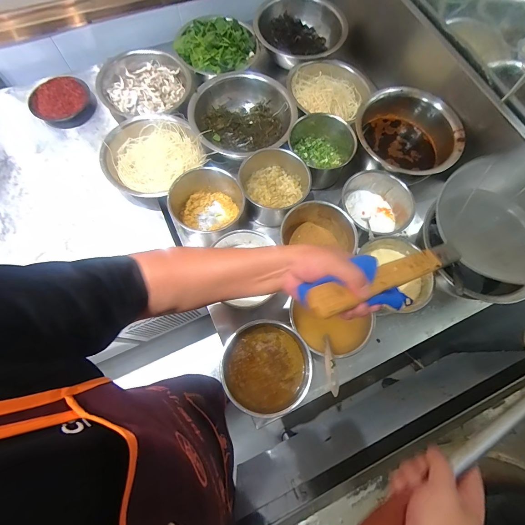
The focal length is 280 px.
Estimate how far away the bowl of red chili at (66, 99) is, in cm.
82.6
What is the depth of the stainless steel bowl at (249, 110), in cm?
79.0
